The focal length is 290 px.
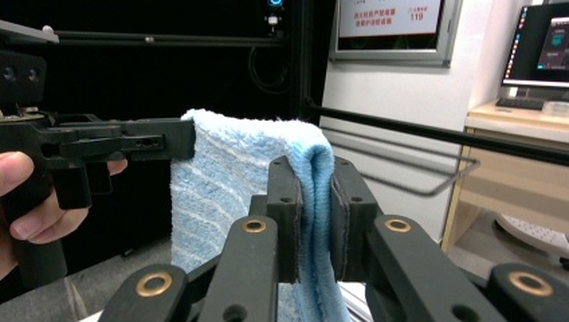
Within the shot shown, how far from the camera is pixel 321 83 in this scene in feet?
4.963

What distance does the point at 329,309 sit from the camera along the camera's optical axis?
94 mm

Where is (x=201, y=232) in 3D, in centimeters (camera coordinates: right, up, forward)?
(-5.2, -4.5, 18.6)

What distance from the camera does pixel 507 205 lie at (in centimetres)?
120.8

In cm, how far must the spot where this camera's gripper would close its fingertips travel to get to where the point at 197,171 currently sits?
9.3

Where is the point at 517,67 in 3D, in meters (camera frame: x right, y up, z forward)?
(1.109, 0.446, 1.368)

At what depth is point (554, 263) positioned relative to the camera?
54.41 inches

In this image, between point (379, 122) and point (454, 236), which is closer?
point (379, 122)

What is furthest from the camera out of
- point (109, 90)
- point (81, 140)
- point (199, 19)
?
point (199, 19)

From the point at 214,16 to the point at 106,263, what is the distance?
4.112ft

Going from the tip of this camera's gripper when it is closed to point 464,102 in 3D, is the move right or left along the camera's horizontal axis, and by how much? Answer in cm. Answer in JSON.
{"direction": "right", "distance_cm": 74.5}

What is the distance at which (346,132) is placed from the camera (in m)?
1.658

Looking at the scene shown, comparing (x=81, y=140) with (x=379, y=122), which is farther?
(x=379, y=122)

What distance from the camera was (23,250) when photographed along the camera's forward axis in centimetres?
18.3

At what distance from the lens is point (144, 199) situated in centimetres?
138.4

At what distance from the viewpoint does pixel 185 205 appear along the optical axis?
0.189 metres

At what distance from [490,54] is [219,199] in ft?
4.788

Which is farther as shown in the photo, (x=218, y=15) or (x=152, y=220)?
(x=152, y=220)

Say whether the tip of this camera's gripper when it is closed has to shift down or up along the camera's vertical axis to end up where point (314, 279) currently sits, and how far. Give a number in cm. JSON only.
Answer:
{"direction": "down", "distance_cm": 3.1}

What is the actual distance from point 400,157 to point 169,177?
3.806 ft

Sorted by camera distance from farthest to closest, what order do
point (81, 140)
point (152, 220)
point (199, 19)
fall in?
point (152, 220) → point (199, 19) → point (81, 140)

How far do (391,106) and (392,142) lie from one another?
0.180 m

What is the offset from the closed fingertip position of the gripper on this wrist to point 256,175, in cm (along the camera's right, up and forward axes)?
(-2.2, 0.1, 3.6)

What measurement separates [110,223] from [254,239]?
1.501 m

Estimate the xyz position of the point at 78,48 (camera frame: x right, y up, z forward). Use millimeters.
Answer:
(-693, 382, 977)

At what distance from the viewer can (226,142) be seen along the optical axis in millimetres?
164

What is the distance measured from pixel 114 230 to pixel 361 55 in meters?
1.459
